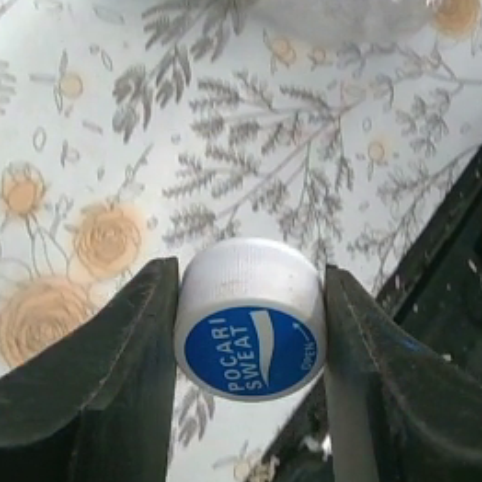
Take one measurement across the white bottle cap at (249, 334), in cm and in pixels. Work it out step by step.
Real size ~ 3.1 cm
Edges: (249, 240), (249, 400)
Size in the image = 400 - 240 = 160 px
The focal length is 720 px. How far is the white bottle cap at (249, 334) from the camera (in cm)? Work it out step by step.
Distance = focal length * real size / size in the image = 720 * 3.1 / 160 = 13.9 cm
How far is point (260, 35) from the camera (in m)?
0.331
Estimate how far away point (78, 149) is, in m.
0.292
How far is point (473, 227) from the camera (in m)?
0.379
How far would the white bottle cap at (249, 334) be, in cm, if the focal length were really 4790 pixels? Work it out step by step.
Distance = focal length * real size / size in the image = 4790 * 3.1 / 160 = 92.8 cm
